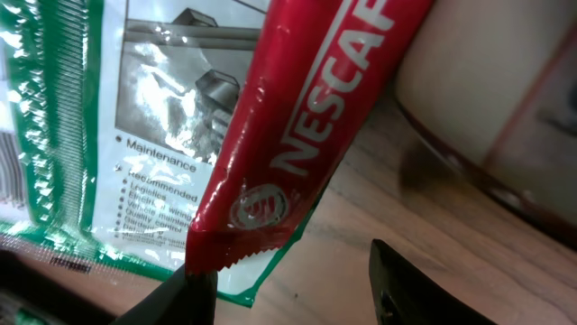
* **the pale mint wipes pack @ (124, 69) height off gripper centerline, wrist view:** up 2.5 inches
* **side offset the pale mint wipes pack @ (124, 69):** left 1.5 inches
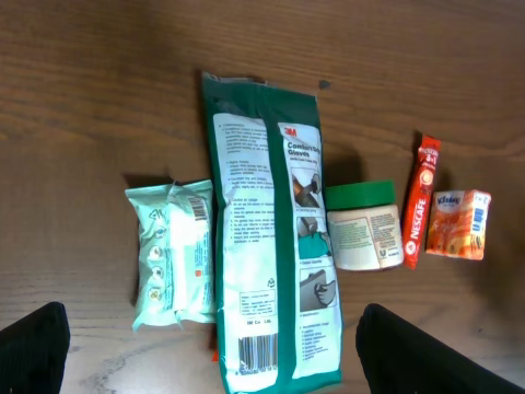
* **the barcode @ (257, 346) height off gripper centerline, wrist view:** down 6.6 inches
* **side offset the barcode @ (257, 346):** right 1.5 inches
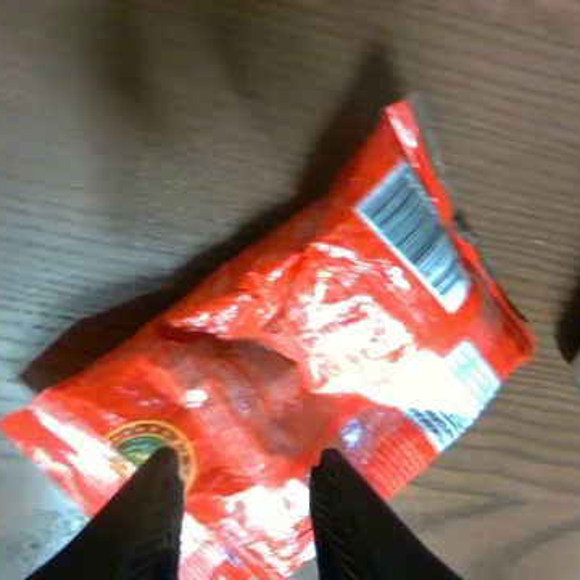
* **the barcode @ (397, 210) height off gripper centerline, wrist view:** up 1.1 inches
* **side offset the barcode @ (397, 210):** right 1.7 inches
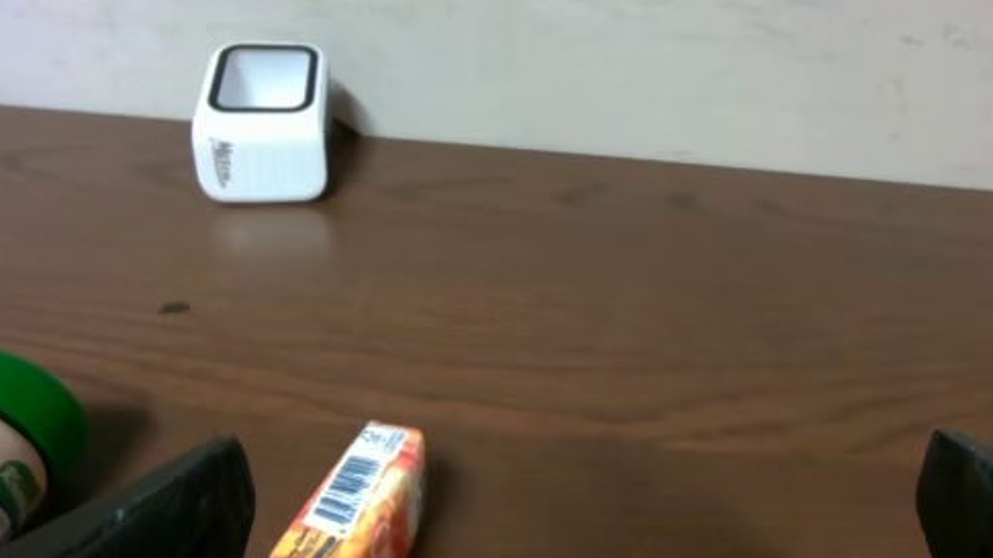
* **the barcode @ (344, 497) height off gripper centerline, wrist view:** down 3.5 inches
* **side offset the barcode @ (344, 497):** left 3.0 inches
